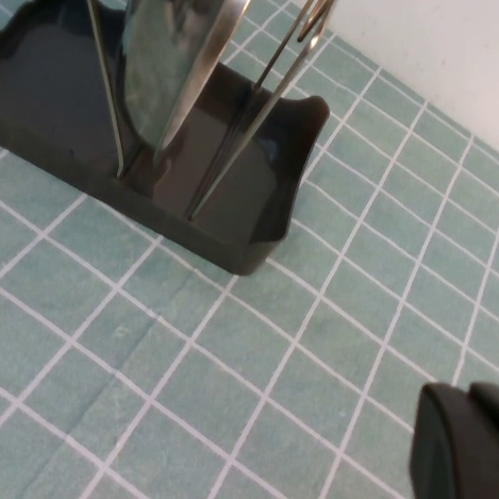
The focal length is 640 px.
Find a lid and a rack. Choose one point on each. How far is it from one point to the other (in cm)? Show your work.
Lid: pixel (172, 52), depth ≈ 25.7 cm
Rack: pixel (29, 89), depth ≈ 38.9 cm
Difference across the image ≈ 9.5 cm
Depth difference = 38.9 - 25.7 = 13.2 cm
Total distance = √(difference across the image² + depth difference²) = √(9.5² + 13.2²) = 16.3 cm
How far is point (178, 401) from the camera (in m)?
0.318
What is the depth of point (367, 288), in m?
0.408
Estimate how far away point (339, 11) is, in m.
0.548
